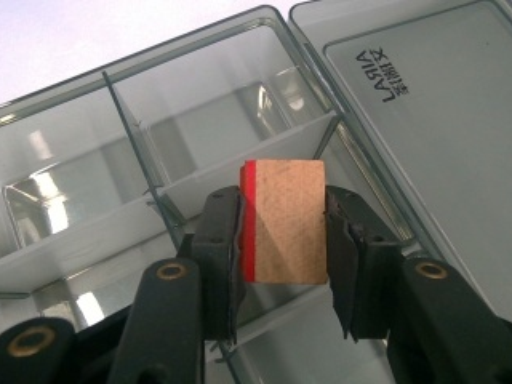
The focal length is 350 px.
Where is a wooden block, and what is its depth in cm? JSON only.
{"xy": [282, 183], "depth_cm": 8.5}
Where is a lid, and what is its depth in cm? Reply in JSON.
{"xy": [456, 76], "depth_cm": 16.0}
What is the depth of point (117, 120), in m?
0.14
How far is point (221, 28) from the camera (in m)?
0.12
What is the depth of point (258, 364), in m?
0.13
